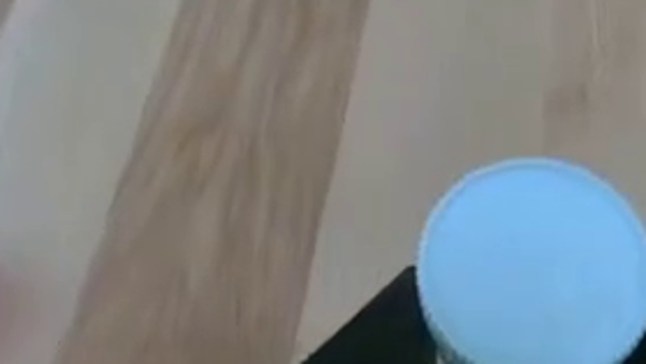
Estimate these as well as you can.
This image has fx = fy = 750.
<question>Which is the more distant of the small bluish-green bottle at pixel (x=533, y=279) and the surface at (x=323, y=38)?</question>
<answer>surface at (x=323, y=38)</answer>
<question>what depth is the surface at (x=79, y=207) at
Give it in centimetres.</question>
<answer>17.2</answer>
<question>What is the distance between the camera and the surface at (x=17, y=265) (centimetres)?</question>
<answer>16.9</answer>
<question>Let me know the depth of the surface at (x=232, y=219). Give it in centimetres.</question>
<answer>16.3</answer>
